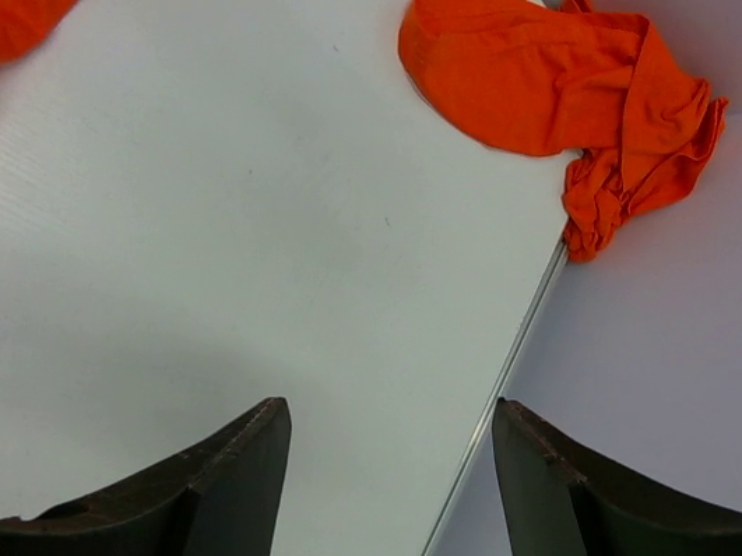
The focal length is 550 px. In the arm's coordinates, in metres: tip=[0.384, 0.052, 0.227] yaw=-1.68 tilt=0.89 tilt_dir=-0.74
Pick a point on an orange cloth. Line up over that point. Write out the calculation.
Orange cloth: pixel (534, 80)
Spot straight below the gripper: (172, 314)
Error right in the picture ≈ 0.296 m
Error up in the picture ≈ 0.171 m
Picture right, in the arm's axes = (cos(yaw), sin(yaw)) = (cos(-1.68), sin(-1.68)) = (-0.109, -0.994)
Picture up, in the arm's axes = (-sin(yaw), cos(yaw)) = (0.994, -0.109)
Move = error right × picture right + error up × picture up = 0.296 × (-0.109, -0.994) + 0.171 × (0.994, -0.109) = (0.138, -0.313) m
Target = tip + move = (0.384, 0.052) + (0.138, -0.313) = (0.522, -0.261) m
Distance to move = √(0.138² + (-0.313)²) = 0.342 m
Lined up to begin with (within 0.02 m)? 0.342 ≥ 0.02, so no
